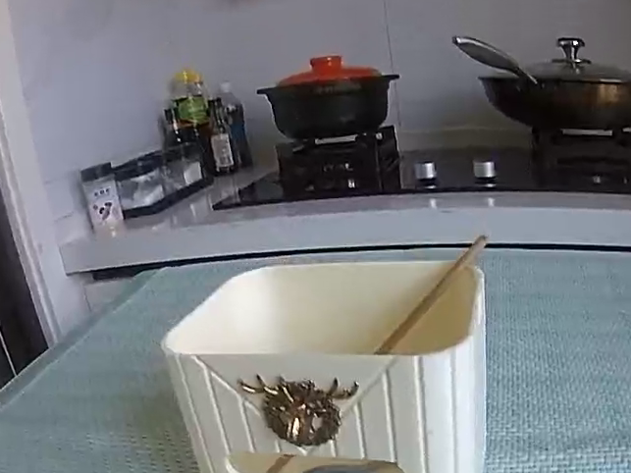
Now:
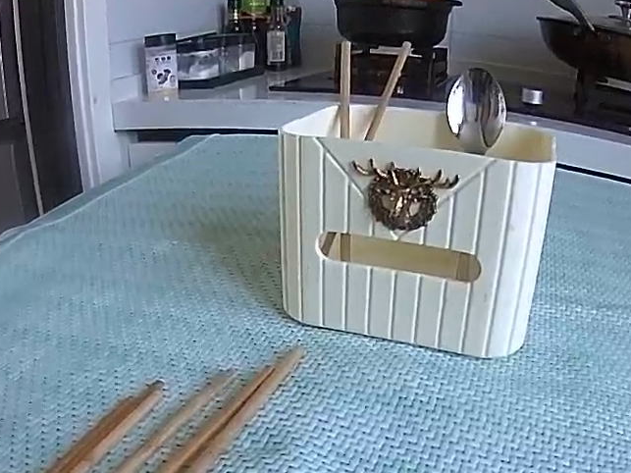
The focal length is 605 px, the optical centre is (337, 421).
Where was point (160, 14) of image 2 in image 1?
[100, 135]
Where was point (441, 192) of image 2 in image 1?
[341, 403]
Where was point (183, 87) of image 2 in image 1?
[129, 217]
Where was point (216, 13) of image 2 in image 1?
[156, 125]
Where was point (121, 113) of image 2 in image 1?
[69, 255]
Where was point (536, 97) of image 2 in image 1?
[489, 169]
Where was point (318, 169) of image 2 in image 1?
[207, 388]
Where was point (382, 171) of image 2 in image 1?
[272, 388]
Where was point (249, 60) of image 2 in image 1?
[196, 172]
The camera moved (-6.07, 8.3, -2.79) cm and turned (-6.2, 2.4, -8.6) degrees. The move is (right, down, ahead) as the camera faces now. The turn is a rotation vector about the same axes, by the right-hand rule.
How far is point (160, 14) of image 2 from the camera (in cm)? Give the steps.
Match in image 1: (100, 135)
Lens distortion: too large to triangulate
Depth: about 89.2 cm
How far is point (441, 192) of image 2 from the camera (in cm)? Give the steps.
Match in image 1: (341, 403)
Lens distortion: too large to triangulate
Depth: about 30.4 cm
